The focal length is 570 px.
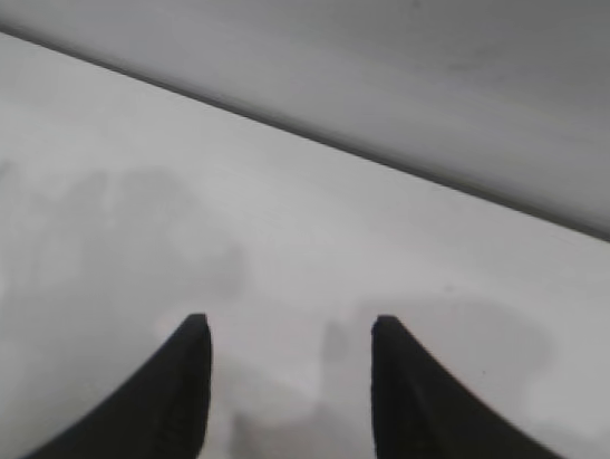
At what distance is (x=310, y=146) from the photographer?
14.34 inches

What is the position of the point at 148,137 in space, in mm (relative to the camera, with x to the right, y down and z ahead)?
(-108, -64, 393)

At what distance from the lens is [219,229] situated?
13.86 inches

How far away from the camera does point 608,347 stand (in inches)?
11.18

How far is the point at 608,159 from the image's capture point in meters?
0.282

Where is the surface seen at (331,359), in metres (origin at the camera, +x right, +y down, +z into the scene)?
(0.014, 0.069, 0.310)

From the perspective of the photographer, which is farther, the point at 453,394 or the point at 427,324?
the point at 427,324

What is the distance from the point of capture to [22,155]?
16.11 inches

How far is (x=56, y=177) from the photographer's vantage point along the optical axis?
395mm

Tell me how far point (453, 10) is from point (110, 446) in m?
0.222

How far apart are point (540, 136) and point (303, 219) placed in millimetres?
136

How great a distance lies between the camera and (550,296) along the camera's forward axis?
298 mm

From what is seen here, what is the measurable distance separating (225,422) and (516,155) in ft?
0.698

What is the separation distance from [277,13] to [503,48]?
0.393 ft

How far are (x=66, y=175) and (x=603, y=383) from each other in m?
0.344

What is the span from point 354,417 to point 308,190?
13.3 centimetres

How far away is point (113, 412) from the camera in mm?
82

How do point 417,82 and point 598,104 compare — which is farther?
point 417,82

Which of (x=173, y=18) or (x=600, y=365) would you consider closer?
(x=600, y=365)

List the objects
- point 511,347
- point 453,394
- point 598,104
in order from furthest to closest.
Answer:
point 511,347 > point 598,104 > point 453,394

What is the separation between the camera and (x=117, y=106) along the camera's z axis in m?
0.413

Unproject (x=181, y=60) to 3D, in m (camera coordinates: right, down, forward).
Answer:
(-0.089, -0.121, 0.405)

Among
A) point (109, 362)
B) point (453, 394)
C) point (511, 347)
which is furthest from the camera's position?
point (109, 362)
